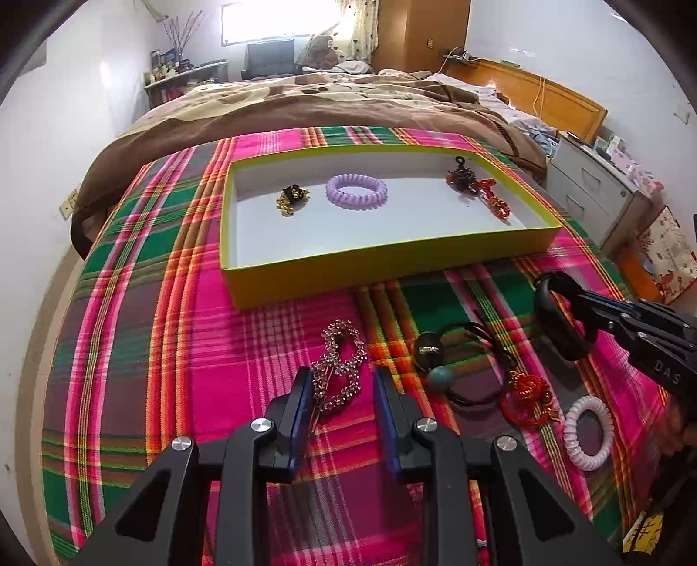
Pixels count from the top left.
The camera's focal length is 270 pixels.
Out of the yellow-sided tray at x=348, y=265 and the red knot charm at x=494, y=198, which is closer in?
yellow-sided tray
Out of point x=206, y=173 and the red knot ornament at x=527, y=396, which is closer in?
red knot ornament at x=527, y=396
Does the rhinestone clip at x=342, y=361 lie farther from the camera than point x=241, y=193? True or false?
false
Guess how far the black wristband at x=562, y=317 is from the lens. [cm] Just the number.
12.5
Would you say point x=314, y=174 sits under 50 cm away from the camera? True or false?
true
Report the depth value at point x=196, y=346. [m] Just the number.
0.132
